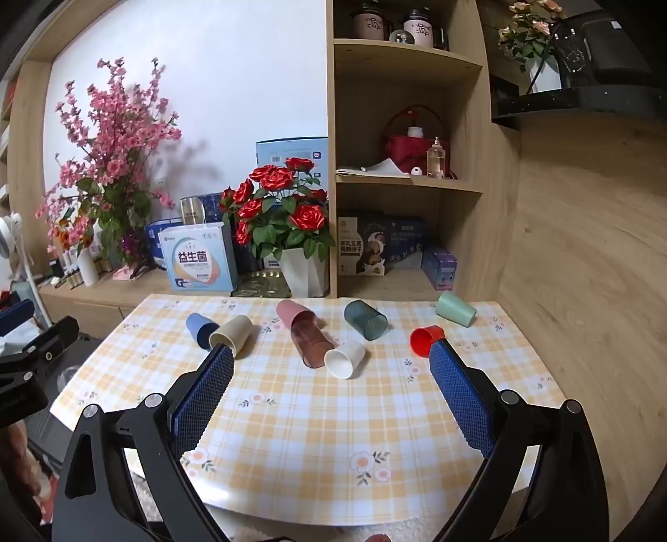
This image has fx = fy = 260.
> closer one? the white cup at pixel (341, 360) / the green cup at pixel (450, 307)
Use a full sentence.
Looking at the white cup at pixel (341, 360) and the green cup at pixel (450, 307), the camera sits closer to the white cup.
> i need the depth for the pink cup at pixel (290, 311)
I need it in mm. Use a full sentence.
From where the picture was taken, the pink cup at pixel (290, 311) is about 599 mm away.
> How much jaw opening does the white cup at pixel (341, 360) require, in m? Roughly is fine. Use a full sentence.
The white cup at pixel (341, 360) is roughly 0.06 m across.
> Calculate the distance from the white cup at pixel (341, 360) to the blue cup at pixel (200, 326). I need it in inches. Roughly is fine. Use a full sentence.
The 3D distance between the white cup at pixel (341, 360) and the blue cup at pixel (200, 326) comes to 13 in.
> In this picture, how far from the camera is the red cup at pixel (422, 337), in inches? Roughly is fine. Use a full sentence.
The red cup at pixel (422, 337) appears at a camera distance of 21 in.
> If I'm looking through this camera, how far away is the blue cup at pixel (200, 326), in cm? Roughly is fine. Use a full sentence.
The blue cup at pixel (200, 326) has a depth from the camera of 53 cm.
